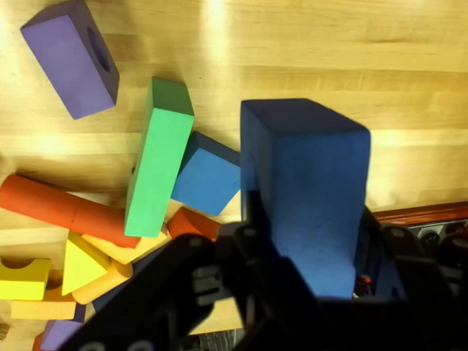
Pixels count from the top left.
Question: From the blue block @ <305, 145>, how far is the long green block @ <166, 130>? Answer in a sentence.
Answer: In the real scene, the blue block @ <305, 145> and the long green block @ <166, 130> are separated by 211 millimetres, point to point.

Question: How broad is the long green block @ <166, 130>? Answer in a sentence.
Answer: The real-world width of the long green block @ <166, 130> is close to 38 millimetres.

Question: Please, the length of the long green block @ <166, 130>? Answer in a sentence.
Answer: The real-world length of the long green block @ <166, 130> comes to approximately 163 millimetres.

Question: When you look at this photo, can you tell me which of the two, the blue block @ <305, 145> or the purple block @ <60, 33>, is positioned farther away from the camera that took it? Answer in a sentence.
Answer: Of the blue block @ <305, 145> and the purple block @ <60, 33>, the one with the larger depth is the purple block.

